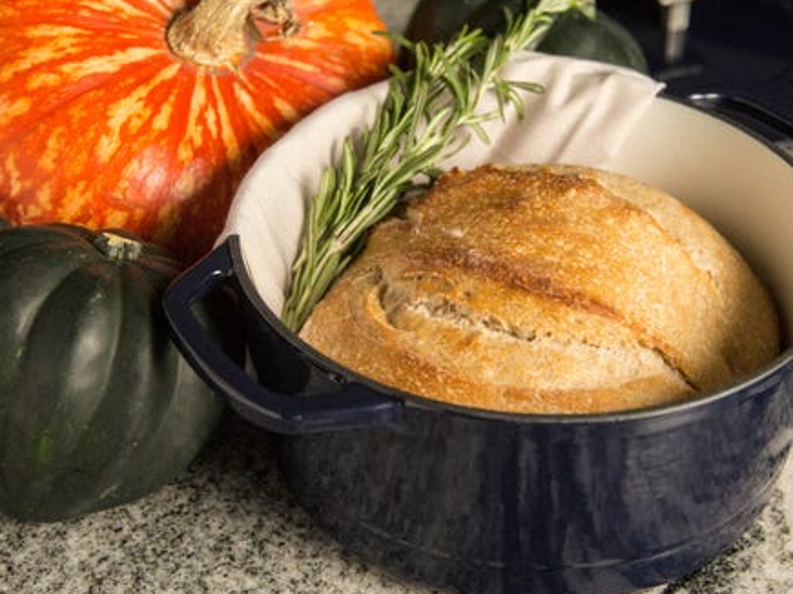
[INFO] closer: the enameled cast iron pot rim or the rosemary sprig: the enameled cast iron pot rim
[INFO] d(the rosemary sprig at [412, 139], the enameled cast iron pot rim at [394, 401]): 208 millimeters
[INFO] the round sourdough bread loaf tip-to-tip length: 183 millimeters
